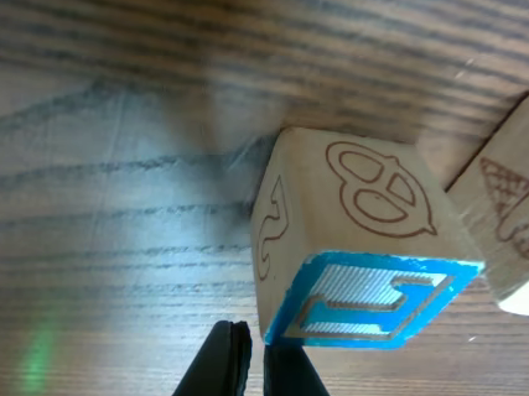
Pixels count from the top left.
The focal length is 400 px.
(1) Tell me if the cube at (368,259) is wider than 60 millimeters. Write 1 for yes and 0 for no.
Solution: 0
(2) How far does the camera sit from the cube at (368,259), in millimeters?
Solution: 61
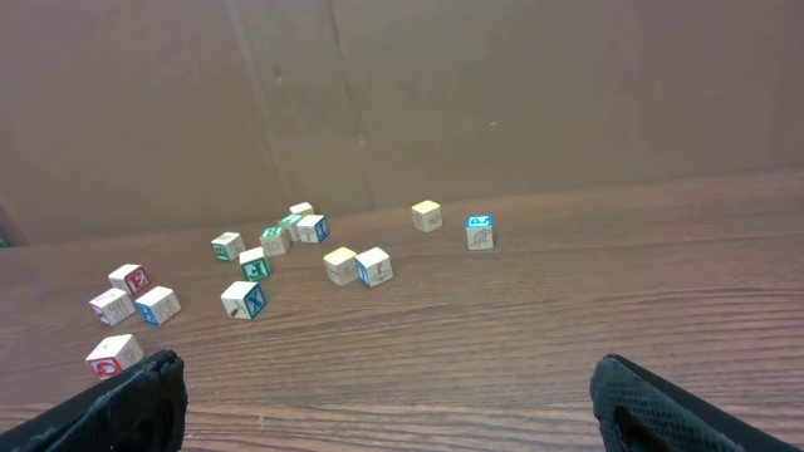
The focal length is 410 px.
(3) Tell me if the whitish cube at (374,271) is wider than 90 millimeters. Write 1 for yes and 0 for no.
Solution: 0
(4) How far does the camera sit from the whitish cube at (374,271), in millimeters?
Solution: 452
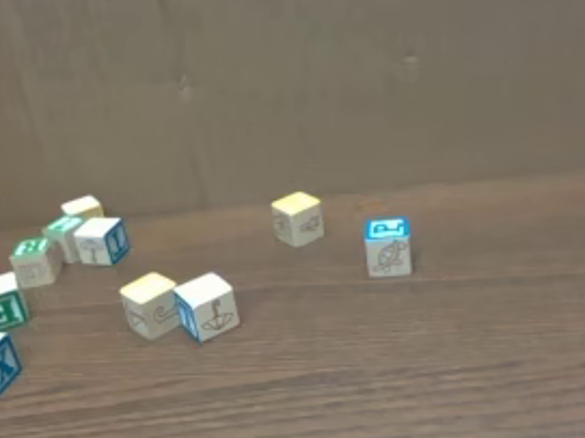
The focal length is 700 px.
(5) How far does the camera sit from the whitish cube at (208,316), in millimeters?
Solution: 453
